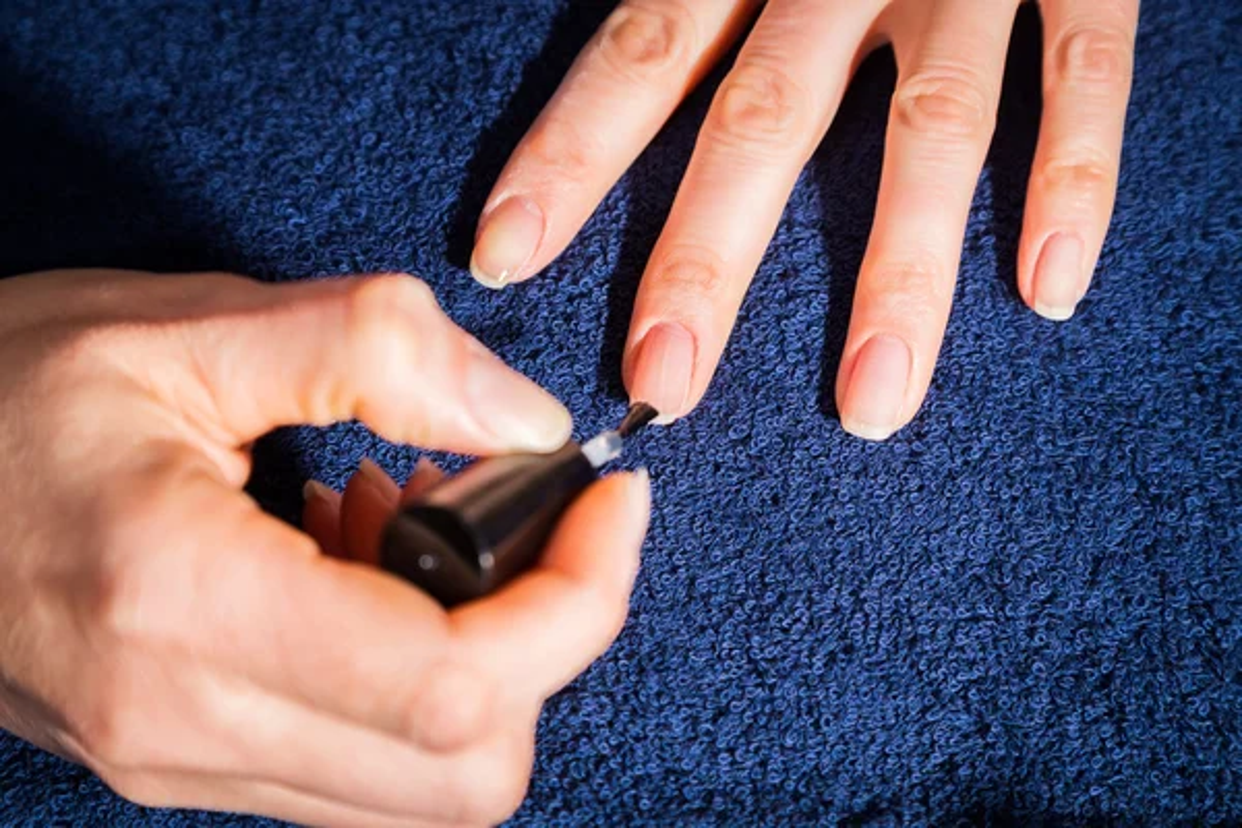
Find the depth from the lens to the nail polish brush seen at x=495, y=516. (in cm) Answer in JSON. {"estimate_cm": 30.0}
